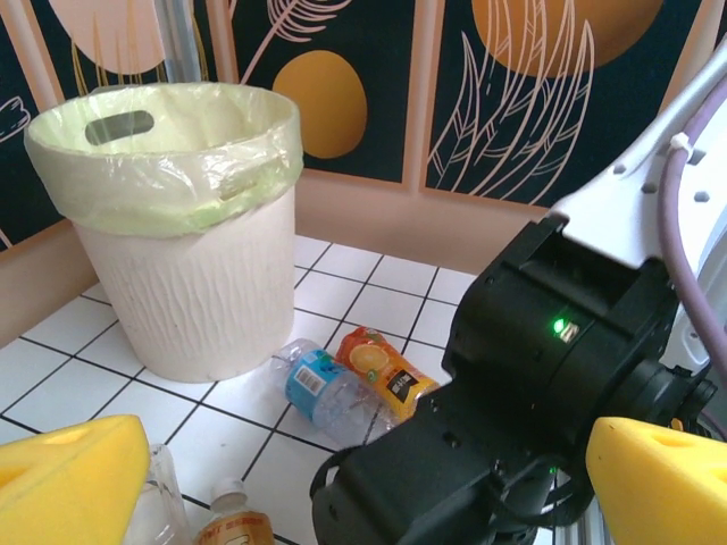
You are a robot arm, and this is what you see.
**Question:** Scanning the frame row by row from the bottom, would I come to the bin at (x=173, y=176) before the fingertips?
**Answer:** no

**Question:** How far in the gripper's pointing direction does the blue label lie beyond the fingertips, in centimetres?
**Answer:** 32.2

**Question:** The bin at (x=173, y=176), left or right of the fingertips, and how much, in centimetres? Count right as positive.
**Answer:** -16.0

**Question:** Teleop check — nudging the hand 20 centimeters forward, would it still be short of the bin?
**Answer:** yes

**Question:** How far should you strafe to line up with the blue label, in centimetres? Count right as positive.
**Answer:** -5.2

